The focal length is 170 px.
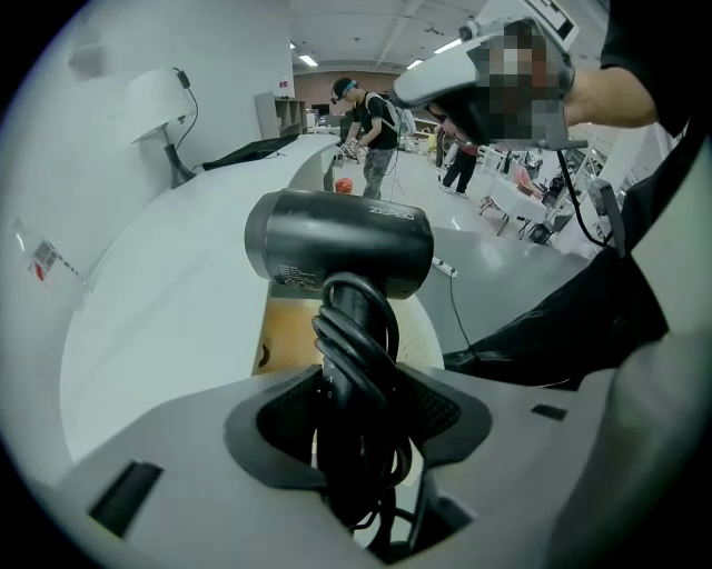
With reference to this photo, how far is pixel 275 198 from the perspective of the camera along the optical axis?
0.109 m

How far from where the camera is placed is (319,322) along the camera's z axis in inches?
4.08

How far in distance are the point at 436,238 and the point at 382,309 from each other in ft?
4.823

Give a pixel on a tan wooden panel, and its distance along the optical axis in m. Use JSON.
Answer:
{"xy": [286, 333], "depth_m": 0.326}

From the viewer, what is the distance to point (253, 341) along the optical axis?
110 millimetres

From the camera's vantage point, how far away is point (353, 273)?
10.8 cm

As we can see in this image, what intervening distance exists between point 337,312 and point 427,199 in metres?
2.699

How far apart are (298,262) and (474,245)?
67.61 inches

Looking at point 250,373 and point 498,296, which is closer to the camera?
point 250,373

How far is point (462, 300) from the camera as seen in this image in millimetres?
1025

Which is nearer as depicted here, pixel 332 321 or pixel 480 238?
pixel 332 321

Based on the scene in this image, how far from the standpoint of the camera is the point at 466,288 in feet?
3.529

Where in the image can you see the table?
(166,289)

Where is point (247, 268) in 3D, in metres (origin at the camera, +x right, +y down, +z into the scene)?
(-0.106, -0.017, 0.148)

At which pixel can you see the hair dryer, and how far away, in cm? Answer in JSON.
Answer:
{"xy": [338, 245], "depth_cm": 10.8}

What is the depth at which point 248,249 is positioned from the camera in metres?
0.111

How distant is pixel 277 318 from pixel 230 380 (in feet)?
0.753

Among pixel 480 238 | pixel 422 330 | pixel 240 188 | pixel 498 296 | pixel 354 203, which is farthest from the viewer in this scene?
pixel 480 238

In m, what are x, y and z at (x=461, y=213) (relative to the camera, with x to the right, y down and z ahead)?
(1.510, -1.037, 2.076)

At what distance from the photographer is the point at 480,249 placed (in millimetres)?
1318
